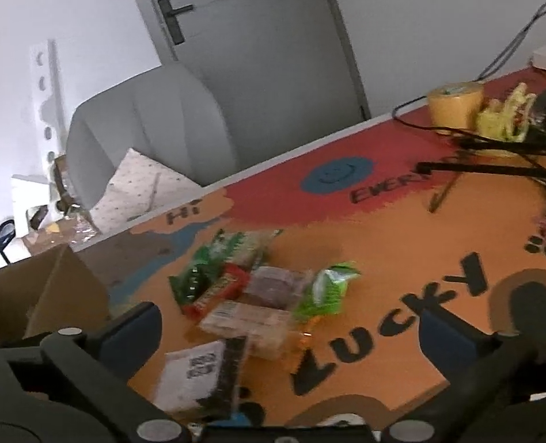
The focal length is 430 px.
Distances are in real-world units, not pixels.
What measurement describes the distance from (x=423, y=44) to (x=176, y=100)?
0.83m

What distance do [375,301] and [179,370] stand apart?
159 millimetres

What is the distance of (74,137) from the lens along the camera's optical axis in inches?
43.80

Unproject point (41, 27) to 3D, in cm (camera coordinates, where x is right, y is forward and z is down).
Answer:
(-109.5, 165.5, -89.6)

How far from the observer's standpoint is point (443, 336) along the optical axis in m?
0.10

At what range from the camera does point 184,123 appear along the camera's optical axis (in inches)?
45.09

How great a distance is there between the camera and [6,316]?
1.336 feet

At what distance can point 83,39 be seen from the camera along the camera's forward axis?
68.11 inches

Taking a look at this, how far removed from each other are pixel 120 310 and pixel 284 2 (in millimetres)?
1811

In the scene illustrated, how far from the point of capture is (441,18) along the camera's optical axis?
1.11 metres

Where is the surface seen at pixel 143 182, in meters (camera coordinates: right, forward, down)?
(-0.352, 1.130, -0.105)

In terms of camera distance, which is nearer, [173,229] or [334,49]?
[173,229]

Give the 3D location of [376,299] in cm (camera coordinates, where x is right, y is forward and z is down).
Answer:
(8.2, 33.2, 6.3)

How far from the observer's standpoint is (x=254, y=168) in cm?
65.5

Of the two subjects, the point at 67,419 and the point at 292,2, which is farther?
the point at 292,2

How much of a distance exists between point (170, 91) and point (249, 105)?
937 mm

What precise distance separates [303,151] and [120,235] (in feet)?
1.00

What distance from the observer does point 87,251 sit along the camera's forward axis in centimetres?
61.4

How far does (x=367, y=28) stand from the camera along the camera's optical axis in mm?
1694

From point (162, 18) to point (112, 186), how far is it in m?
1.06

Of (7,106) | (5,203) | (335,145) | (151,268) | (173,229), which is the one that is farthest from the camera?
(5,203)

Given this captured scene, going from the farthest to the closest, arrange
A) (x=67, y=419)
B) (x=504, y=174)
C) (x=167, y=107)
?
(x=167, y=107), (x=504, y=174), (x=67, y=419)

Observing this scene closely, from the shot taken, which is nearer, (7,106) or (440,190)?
(440,190)
